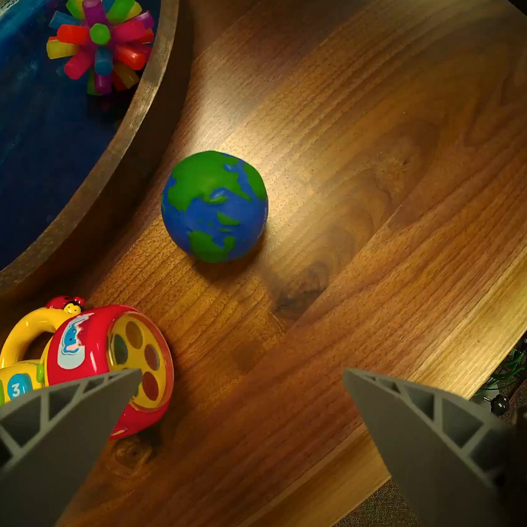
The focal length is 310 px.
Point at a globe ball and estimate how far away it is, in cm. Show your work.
Location: (213, 207)
Endpoints: (164, 187), (265, 227)
Span in pixels = √((265 − 164)² + (227 − 187)²) = 109 px
Actual span ≈ 6.0 cm
Distance from the camera = focal length × actual span ÷ span in pixels = 310 × 6.0 ÷ 109 = 17.1 cm
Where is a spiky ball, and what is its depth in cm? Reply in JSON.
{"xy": [102, 40], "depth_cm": 16.4}
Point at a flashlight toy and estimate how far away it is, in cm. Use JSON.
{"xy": [98, 361], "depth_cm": 14.7}
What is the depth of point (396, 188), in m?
0.208
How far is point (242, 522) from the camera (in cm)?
21.4
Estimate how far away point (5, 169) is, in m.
0.223
